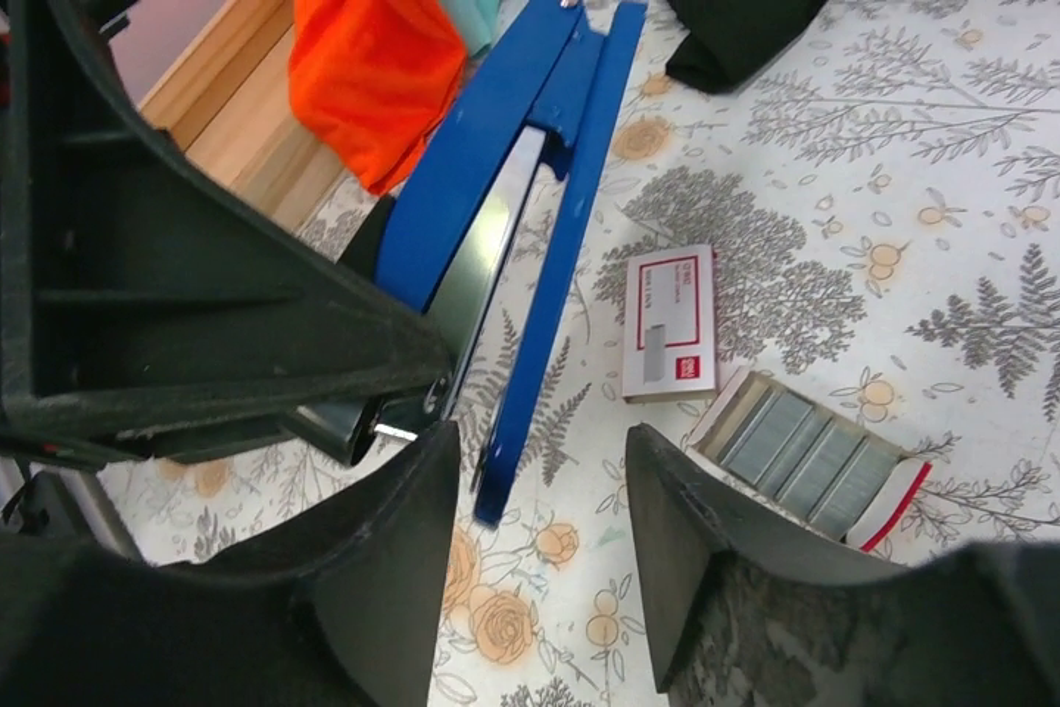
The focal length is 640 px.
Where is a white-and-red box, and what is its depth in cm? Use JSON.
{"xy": [670, 312], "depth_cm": 27.1}
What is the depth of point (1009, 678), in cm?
3.1
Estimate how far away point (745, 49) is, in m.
0.311
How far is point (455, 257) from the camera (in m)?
0.161
